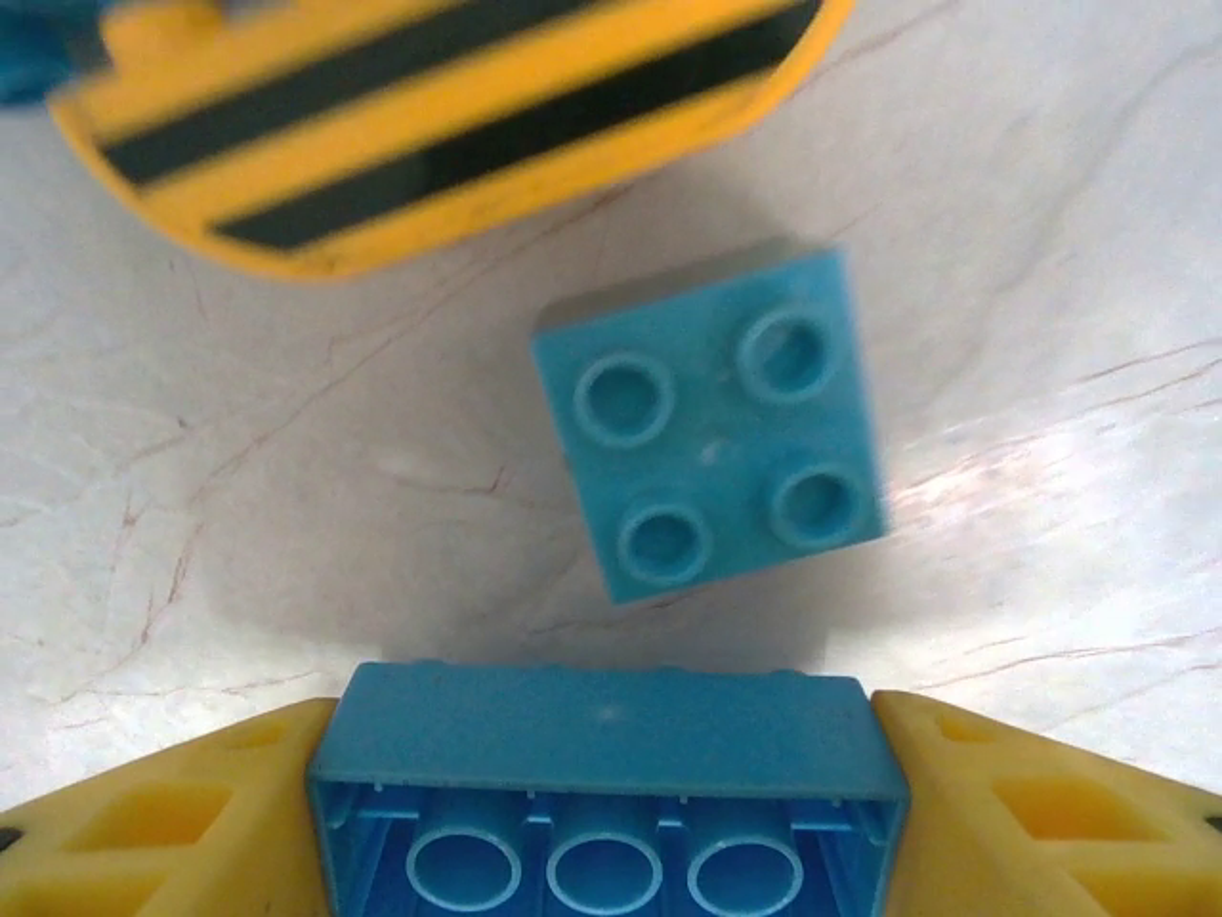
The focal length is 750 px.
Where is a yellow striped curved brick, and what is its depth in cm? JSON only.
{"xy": [312, 138], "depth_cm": 5.6}
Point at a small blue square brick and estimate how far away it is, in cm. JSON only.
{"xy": [711, 411], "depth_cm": 7.5}
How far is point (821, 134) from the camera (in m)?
0.08
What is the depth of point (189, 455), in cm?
9.8
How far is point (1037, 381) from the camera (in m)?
0.09
